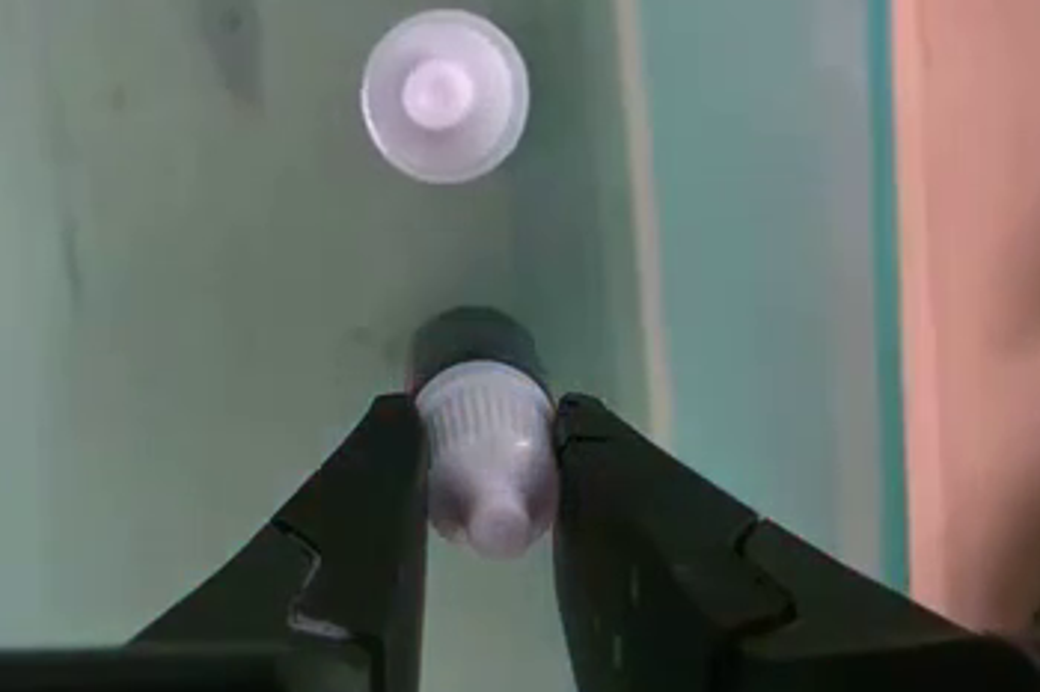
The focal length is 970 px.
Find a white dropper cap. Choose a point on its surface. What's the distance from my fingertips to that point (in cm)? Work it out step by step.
Where the fingertips would meet: pixel (503, 448), depth ≈ 10.9 cm
White dropper cap: pixel (447, 72), depth ≈ 9.1 cm
Ahead = object depth - fingertip depth = 9.1 - 10.9 = -1.8 cm
Right of the fingertips ≈ -0.7 cm
Down from the fingertips ≈ -3.8 cm
Straight-line distance = √(ahead² + right² + down²) = √((-1.8)² + (-0.7)² + (-3.8)²) = 4.3 cm
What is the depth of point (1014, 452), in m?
0.134
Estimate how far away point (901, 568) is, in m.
0.138
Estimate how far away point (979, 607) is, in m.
0.137
